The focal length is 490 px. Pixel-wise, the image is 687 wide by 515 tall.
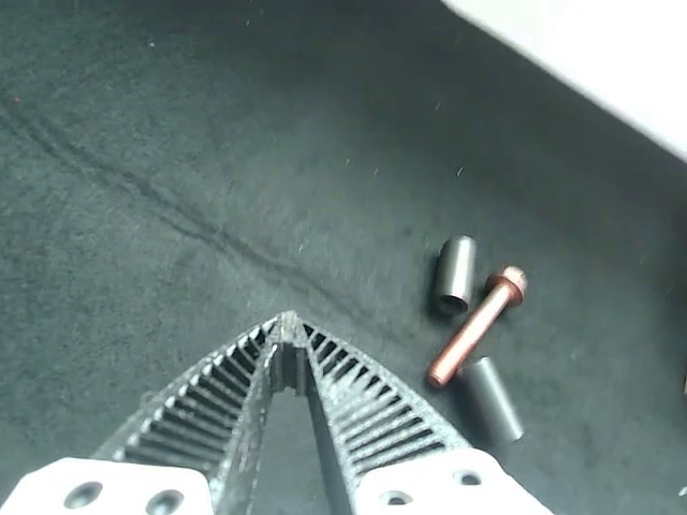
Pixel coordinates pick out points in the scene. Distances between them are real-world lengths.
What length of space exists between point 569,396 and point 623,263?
0.116 meters

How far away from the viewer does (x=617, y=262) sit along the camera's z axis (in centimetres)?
30.4

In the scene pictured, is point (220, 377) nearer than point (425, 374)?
Yes

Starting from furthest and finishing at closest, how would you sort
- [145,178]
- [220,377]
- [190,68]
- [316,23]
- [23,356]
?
[316,23] > [190,68] > [145,178] > [23,356] > [220,377]

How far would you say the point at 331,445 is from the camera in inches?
3.46

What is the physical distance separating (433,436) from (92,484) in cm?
5.5

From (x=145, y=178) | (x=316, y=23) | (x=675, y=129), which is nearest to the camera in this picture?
(x=145, y=178)

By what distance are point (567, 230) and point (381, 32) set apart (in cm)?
17.8

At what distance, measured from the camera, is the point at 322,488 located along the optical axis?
0.171 metres

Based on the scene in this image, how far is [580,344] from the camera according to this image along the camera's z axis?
25.6 centimetres

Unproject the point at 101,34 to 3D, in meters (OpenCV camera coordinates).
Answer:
(-0.114, -0.106, 0.240)

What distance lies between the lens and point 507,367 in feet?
0.754

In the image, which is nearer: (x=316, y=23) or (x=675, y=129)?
(x=316, y=23)

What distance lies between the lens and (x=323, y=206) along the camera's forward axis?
237 millimetres

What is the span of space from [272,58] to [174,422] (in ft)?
0.773

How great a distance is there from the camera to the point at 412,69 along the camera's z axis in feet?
1.072

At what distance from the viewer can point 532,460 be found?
0.689ft

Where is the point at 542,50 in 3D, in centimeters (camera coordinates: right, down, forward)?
(17.5, -16.7, 41.0)

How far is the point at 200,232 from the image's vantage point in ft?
0.673

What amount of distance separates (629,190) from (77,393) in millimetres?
366

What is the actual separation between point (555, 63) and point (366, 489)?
16.76 inches

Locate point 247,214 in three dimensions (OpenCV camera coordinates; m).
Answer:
(-0.039, -0.016, 0.218)
